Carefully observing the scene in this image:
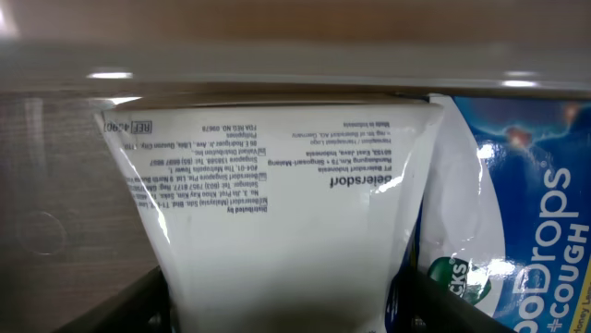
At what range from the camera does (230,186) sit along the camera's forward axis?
66mm

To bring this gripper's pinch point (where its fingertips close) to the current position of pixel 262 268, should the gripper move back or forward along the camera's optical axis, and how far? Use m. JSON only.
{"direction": "back", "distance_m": 0.023}

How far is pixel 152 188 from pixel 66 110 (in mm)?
78

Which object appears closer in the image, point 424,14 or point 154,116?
point 154,116

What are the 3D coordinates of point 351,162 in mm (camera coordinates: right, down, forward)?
(13, -1, 67)

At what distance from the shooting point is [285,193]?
67 millimetres

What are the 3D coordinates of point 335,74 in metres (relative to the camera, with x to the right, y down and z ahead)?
(0.016, -0.034, 0.111)

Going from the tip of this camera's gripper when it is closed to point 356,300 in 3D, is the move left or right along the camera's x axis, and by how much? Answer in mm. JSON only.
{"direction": "right", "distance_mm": 17}

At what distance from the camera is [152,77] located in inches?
4.33

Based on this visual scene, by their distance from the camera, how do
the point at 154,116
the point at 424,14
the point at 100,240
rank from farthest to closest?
the point at 100,240 → the point at 424,14 → the point at 154,116

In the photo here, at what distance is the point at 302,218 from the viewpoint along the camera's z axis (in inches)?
2.71

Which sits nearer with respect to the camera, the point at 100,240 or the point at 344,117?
the point at 344,117

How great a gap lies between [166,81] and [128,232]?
0.216 feet

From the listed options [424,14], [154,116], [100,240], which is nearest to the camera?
[154,116]

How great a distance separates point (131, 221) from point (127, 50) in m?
0.068

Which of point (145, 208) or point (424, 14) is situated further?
point (424, 14)

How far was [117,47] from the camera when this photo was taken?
10.7 cm

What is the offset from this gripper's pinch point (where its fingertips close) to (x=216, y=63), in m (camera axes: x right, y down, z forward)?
(-0.028, -0.072, 0.014)

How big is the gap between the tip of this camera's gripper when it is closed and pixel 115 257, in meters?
0.085

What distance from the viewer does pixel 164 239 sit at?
6.8 centimetres

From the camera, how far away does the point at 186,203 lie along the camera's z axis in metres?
0.066

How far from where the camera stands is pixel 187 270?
0.070 m

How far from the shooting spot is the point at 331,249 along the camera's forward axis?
0.072 m

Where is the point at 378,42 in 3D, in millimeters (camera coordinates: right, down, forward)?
(31, -45, 108)

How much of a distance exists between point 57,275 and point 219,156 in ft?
0.402

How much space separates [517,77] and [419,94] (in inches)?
1.51

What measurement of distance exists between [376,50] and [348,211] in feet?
0.224
